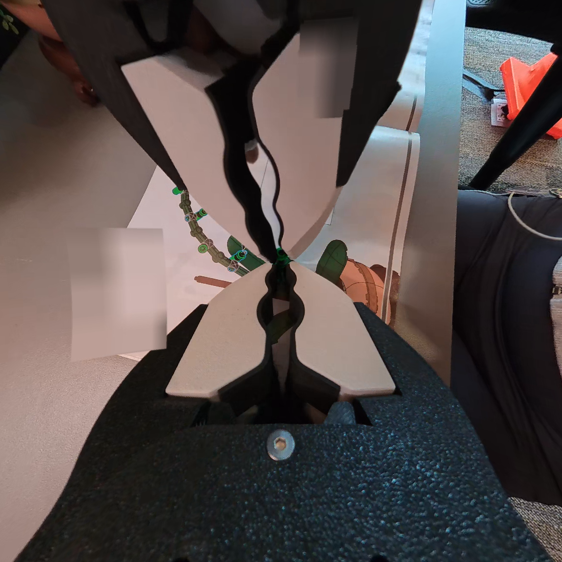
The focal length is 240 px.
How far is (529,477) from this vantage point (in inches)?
8.96

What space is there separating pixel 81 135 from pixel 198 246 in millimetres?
133

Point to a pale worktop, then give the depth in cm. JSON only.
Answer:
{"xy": [45, 152], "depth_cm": 17.4}

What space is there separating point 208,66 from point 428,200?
0.489 ft

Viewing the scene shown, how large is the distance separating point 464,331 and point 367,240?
0.646 feet

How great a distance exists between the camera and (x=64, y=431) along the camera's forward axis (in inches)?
4.94

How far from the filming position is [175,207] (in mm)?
161

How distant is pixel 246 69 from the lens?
0.267 ft

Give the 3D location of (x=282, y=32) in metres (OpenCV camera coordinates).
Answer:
(0.000, -0.065, 0.061)

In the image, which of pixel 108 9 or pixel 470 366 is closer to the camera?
pixel 108 9

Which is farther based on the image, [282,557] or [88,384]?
[88,384]

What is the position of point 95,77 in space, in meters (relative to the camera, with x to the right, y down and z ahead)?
(-0.056, -0.061, 0.071)

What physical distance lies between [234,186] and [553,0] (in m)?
0.344

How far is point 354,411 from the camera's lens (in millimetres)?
60

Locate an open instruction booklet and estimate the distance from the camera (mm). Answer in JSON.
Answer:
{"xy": [178, 249], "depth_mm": 153}

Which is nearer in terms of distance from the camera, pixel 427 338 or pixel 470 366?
pixel 427 338

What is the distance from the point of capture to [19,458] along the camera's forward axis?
12.2 centimetres

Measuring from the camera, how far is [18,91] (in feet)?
0.624

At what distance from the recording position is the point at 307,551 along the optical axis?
1.46 inches
